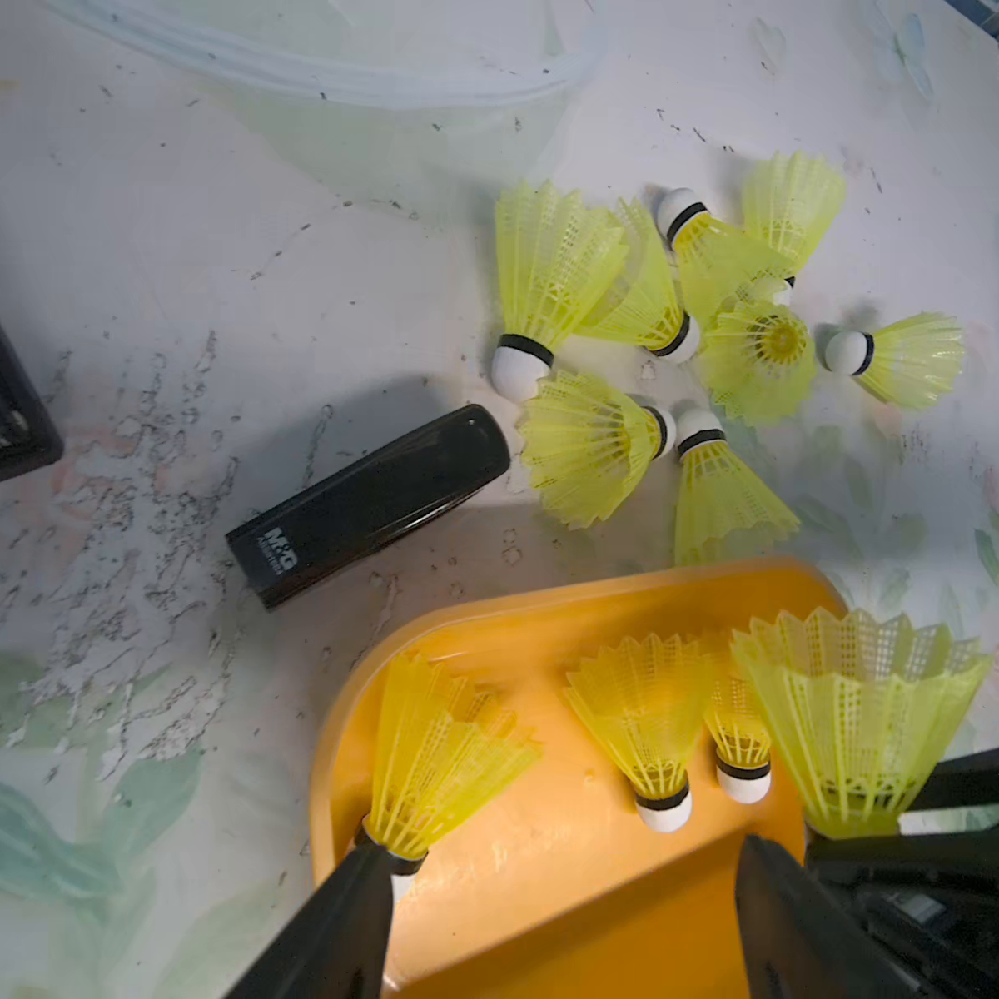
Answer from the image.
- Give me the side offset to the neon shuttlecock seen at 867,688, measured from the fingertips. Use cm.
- Right 8.8 cm.
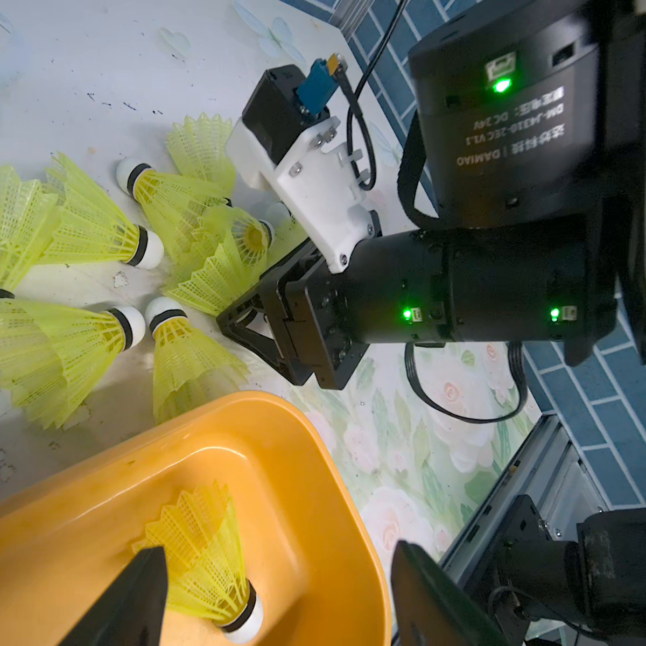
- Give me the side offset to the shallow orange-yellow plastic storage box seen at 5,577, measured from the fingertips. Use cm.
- Left 12.9 cm.
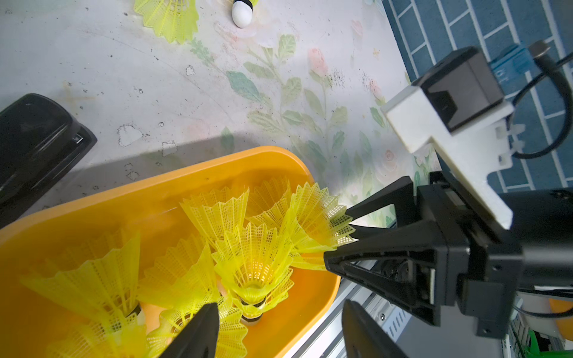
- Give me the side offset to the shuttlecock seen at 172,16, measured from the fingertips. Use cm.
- Left 12.3 cm.
